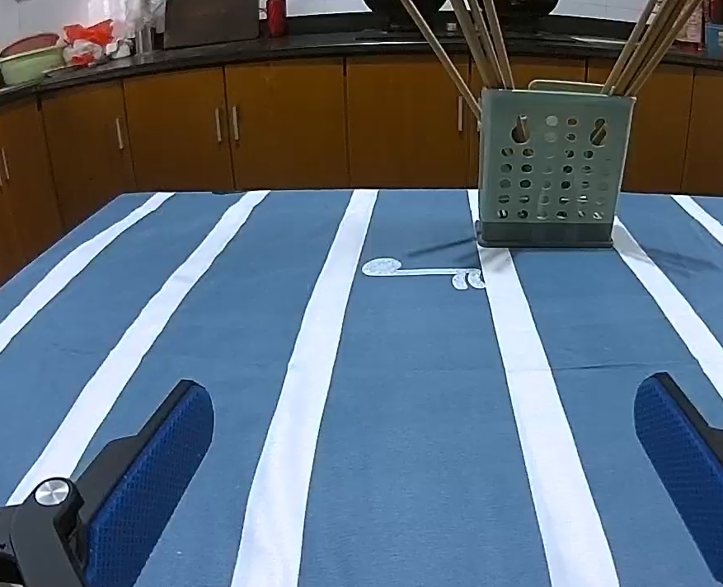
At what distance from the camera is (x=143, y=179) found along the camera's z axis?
1618mm

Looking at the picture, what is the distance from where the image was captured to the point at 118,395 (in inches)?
11.32

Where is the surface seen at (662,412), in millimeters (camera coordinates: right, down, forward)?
(65, 28, 96)

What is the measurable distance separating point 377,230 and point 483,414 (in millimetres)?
261

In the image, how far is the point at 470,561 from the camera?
0.189 m

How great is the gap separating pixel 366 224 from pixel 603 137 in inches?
9.49

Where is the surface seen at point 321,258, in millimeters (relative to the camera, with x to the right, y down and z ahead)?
(-35, -30, 442)

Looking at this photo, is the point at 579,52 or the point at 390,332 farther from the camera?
the point at 579,52

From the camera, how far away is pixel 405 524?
0.210 meters

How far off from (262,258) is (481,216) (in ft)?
0.650

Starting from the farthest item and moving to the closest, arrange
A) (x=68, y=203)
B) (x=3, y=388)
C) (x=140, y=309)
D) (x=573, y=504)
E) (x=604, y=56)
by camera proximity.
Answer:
(x=68, y=203)
(x=604, y=56)
(x=140, y=309)
(x=3, y=388)
(x=573, y=504)

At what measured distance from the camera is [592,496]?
0.209 metres

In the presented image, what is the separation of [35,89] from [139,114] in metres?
0.465

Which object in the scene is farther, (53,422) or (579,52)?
(579,52)

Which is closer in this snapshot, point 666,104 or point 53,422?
point 53,422

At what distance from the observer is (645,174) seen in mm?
1516

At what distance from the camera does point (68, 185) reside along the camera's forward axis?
1635 mm

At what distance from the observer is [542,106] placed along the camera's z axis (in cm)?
37.2

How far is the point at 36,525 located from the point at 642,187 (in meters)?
1.839

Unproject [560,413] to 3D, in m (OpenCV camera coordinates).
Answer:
(0.107, 0.068, 0.259)

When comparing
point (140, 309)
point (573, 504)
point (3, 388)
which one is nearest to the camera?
point (573, 504)

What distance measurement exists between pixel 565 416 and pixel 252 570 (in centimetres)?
17.8

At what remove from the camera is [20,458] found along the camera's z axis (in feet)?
0.769
